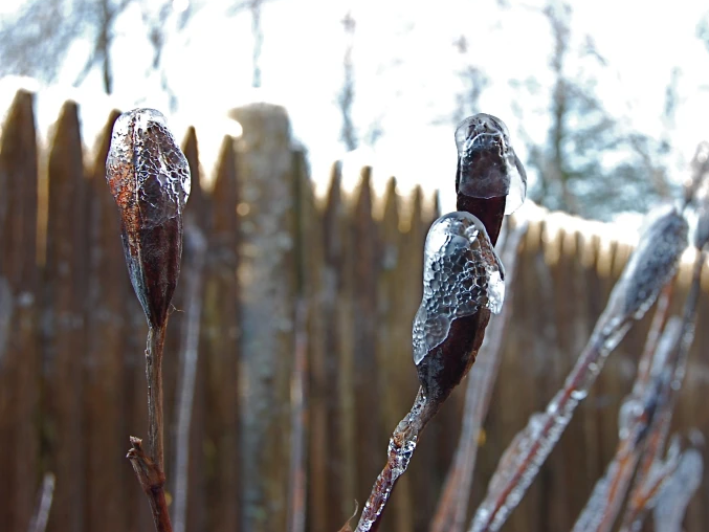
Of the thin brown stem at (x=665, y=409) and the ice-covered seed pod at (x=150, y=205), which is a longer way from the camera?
The thin brown stem
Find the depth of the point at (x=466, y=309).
25.5 cm
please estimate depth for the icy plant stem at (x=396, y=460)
25.7 cm
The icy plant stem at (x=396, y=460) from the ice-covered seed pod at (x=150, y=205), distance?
7.2 cm
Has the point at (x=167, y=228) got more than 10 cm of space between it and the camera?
Yes
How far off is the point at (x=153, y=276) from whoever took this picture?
26.9 cm
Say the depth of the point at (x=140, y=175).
26.5 cm
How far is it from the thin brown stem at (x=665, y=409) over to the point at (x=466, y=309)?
22.4 cm
